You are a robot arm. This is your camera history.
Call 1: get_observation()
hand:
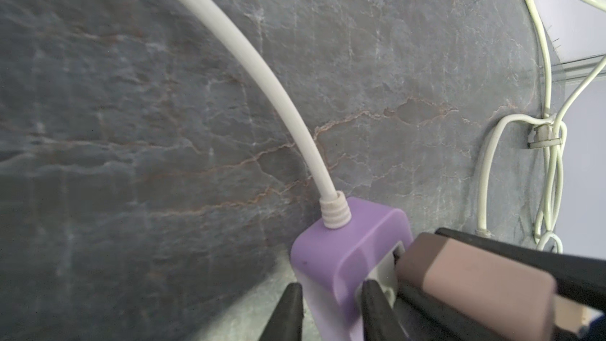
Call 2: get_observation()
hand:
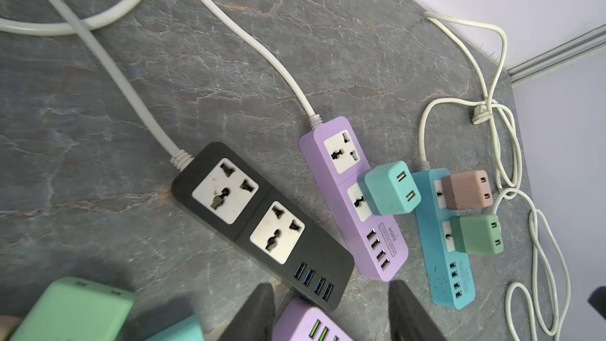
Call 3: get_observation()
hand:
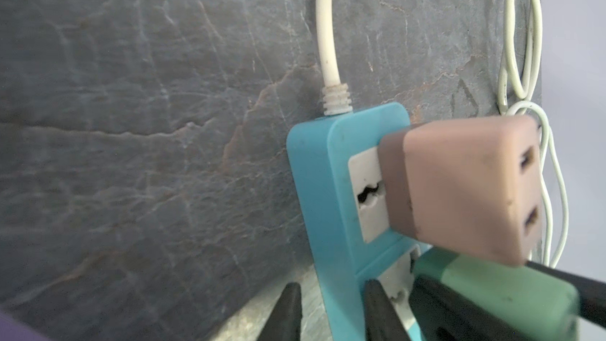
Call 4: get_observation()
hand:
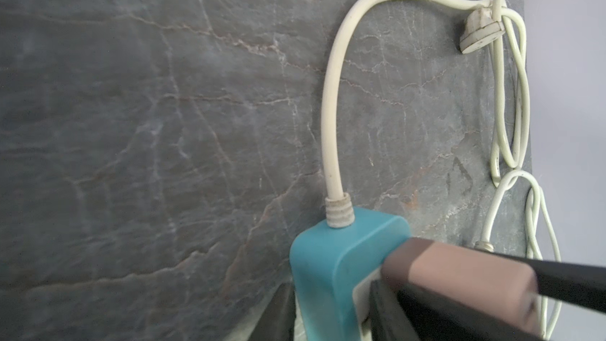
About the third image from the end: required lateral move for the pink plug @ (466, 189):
right
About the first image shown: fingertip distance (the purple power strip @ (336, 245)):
19 millimetres
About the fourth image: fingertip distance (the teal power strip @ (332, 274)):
15 millimetres
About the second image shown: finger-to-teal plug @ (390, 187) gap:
132 millimetres
